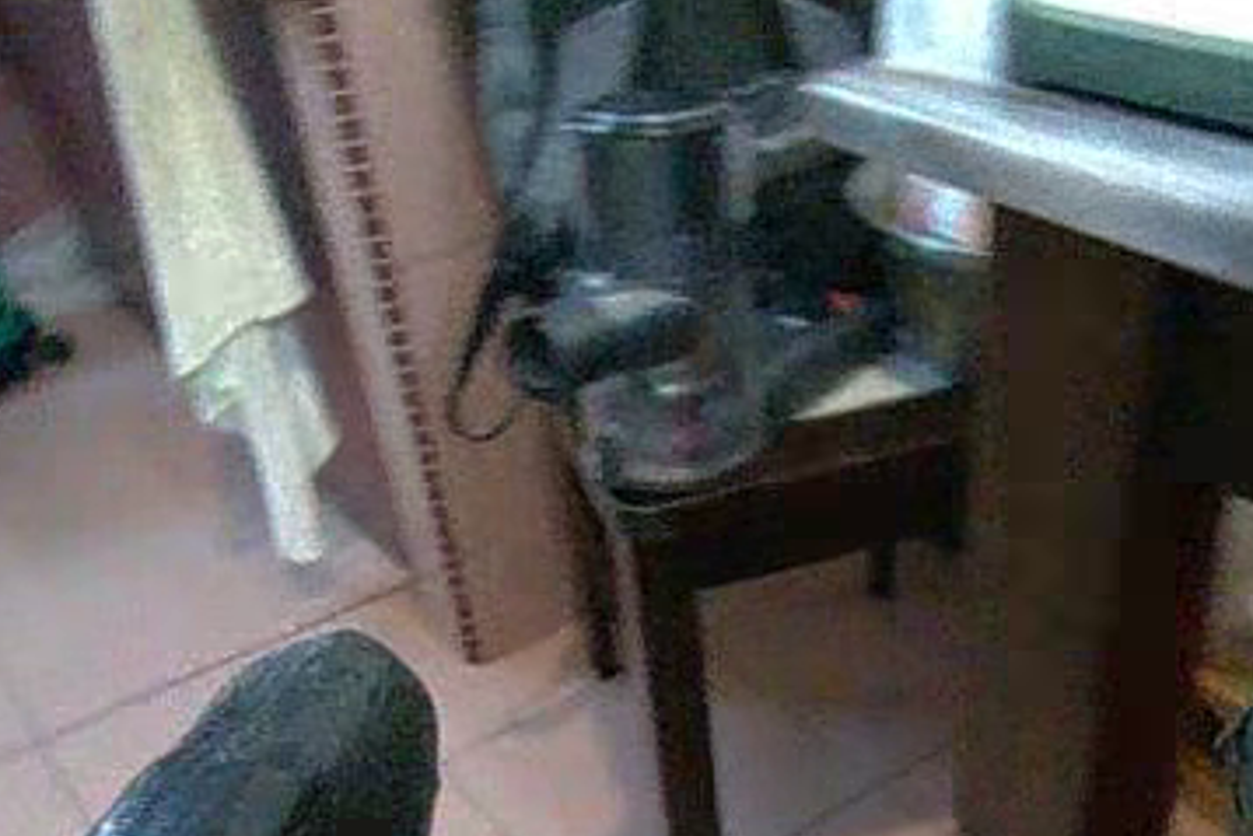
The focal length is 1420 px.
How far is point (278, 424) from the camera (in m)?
1.30
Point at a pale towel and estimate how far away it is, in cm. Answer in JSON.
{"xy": [225, 274], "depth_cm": 121.5}
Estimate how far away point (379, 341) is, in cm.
114.2
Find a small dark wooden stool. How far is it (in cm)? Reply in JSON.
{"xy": [862, 477], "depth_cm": 82.6}
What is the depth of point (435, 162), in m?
1.07
